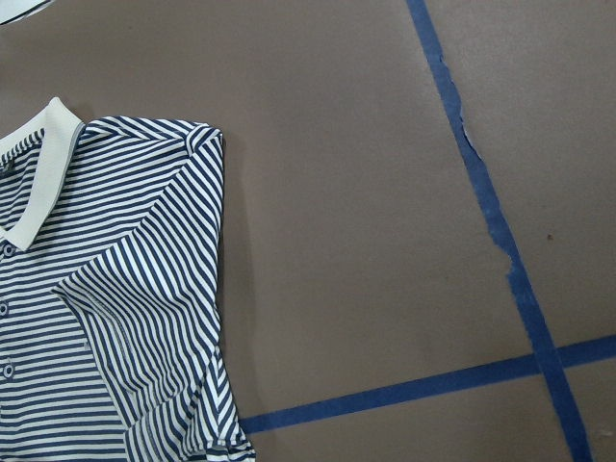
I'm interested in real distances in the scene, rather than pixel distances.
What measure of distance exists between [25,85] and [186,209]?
0.803ft

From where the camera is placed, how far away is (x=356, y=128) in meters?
0.279

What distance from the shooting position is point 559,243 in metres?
0.225

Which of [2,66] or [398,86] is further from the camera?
[2,66]

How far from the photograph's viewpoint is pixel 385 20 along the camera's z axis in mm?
284

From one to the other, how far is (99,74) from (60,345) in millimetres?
225

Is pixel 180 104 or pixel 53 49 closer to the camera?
pixel 180 104

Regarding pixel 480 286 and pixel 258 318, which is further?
pixel 258 318

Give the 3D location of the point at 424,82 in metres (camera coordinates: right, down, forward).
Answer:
(0.069, -0.088, 0.267)

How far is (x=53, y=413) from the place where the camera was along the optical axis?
334 mm

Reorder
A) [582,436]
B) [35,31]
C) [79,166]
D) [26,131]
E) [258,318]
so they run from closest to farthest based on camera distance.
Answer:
[582,436] < [258,318] < [79,166] < [26,131] < [35,31]

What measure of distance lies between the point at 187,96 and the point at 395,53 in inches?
6.27

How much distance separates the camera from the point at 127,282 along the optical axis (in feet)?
1.005

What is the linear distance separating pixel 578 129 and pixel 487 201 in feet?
0.190

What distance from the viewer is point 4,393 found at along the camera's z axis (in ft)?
1.160

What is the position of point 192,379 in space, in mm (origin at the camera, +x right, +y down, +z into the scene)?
(-73, 93, 277)

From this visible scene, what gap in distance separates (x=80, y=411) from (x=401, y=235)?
26.6 cm

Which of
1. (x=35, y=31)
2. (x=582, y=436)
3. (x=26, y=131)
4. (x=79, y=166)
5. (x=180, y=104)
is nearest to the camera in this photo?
(x=582, y=436)

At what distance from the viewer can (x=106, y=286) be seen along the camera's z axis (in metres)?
0.316

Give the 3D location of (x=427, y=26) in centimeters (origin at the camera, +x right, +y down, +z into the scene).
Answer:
(7.3, -12.4, 27.2)

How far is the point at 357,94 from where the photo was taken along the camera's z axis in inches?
11.13

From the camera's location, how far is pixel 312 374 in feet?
0.867

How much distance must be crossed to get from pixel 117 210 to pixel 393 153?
0.703 feet
